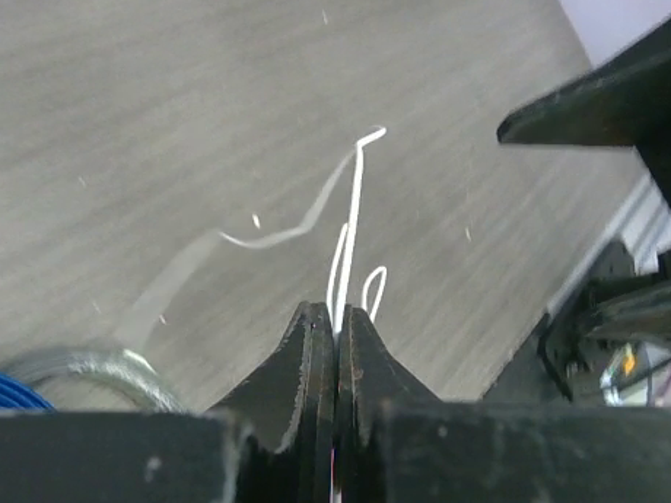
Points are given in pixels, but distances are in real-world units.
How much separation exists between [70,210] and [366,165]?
0.648 ft

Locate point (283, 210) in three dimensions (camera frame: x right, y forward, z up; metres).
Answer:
(-0.031, 0.347, 0.025)

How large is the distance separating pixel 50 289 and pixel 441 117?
0.32 m

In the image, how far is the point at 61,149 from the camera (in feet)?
0.91

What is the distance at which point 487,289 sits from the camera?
0.44 meters

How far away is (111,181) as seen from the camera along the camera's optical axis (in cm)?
28.9

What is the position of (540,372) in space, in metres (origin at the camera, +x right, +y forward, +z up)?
(0.165, 0.456, -0.097)

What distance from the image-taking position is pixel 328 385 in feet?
0.30

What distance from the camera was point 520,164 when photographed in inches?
20.25

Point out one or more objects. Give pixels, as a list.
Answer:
- thin white cable (355, 207)

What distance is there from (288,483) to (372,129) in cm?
38.0

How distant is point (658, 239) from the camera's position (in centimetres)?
64.8

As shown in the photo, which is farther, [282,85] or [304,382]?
[282,85]

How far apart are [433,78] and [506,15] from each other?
0.545 ft

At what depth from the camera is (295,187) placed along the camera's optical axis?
1.170ft

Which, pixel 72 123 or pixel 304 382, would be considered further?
pixel 72 123

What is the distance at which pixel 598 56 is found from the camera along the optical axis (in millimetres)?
674

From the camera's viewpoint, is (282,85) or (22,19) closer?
(22,19)
